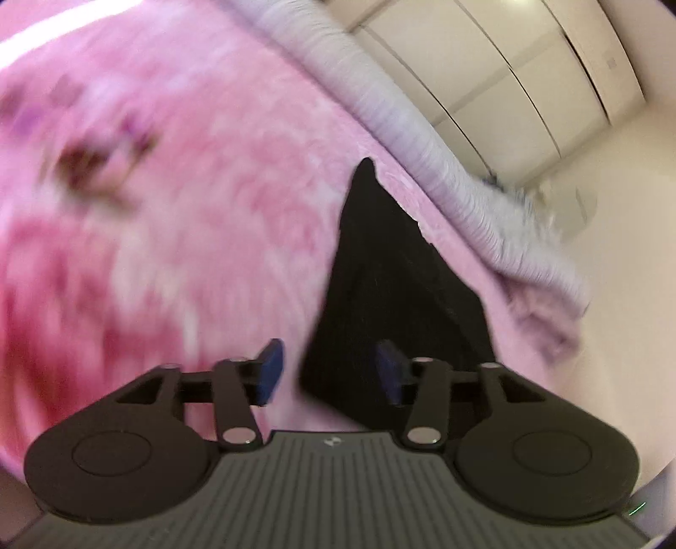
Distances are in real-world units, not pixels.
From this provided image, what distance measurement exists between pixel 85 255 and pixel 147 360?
5.9 cm

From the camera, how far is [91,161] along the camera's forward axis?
0.140 meters

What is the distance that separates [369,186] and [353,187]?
5.0 cm

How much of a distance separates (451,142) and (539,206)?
81.1 centimetres

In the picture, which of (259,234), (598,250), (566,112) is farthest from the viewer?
(566,112)

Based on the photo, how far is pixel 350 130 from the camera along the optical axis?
2.075 feet

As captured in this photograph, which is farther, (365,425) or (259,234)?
(259,234)

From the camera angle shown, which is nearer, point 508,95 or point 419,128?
point 419,128

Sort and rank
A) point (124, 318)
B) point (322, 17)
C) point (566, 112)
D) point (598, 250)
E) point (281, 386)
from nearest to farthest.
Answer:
point (124, 318) → point (281, 386) → point (322, 17) → point (598, 250) → point (566, 112)

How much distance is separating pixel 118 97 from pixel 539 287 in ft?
4.028

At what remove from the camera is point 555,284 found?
3.120ft

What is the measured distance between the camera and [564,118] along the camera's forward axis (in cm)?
175.2

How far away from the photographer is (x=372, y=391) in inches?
8.53

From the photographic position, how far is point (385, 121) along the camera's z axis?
2.344 feet

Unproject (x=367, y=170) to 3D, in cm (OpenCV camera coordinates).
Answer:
(5.8, -16.7, 50.7)

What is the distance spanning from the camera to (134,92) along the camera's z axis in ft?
0.654

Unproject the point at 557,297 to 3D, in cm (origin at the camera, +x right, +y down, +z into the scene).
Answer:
(86.3, 10.1, 98.4)

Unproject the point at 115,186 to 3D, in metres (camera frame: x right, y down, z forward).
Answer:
(-0.127, -0.049, 0.148)

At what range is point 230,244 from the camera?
20.5cm

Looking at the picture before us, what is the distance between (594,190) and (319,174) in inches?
87.86

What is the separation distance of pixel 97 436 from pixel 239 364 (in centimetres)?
5.6

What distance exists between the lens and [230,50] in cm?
42.7

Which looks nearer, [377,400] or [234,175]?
[377,400]
